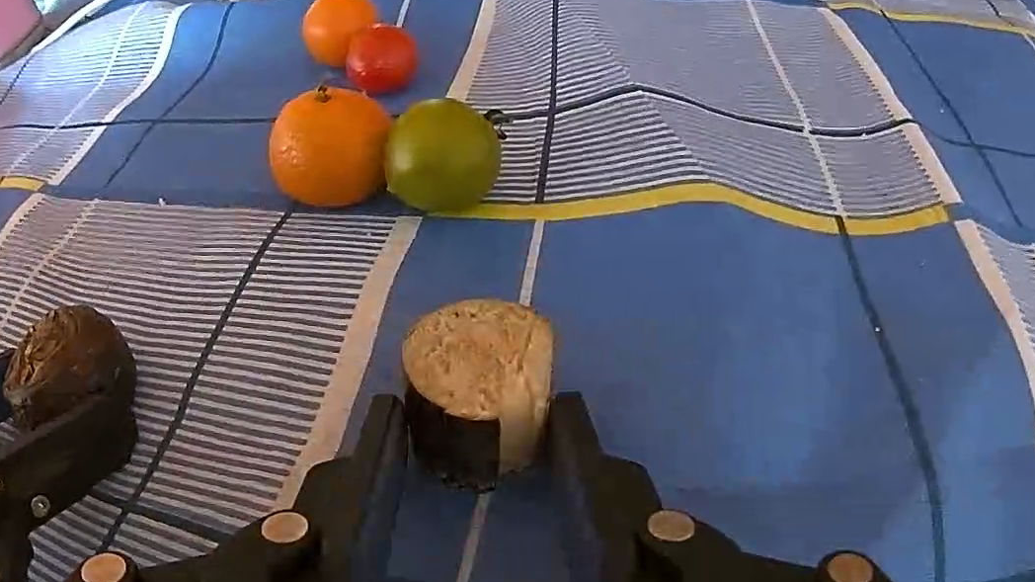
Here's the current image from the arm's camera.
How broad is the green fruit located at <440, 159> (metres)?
0.032 m

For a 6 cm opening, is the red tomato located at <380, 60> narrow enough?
Yes

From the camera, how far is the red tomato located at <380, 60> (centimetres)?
22.1 cm

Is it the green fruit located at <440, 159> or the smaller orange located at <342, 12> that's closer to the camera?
The green fruit

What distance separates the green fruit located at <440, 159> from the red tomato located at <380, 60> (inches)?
3.1 in

